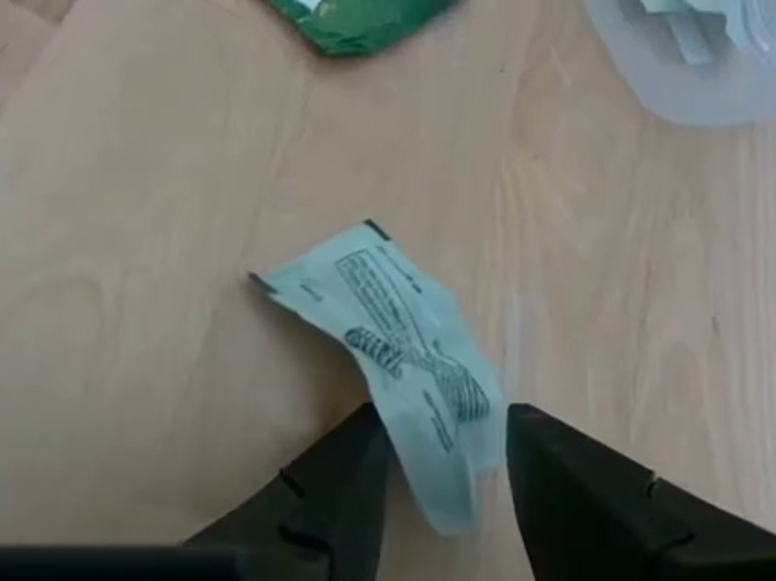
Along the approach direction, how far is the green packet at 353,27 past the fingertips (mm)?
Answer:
46 millimeters.
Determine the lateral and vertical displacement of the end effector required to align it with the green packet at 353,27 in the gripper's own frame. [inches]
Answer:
Left: 0.7 inches; up: 2.9 inches.
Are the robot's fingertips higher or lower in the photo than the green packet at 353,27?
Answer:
Lower.
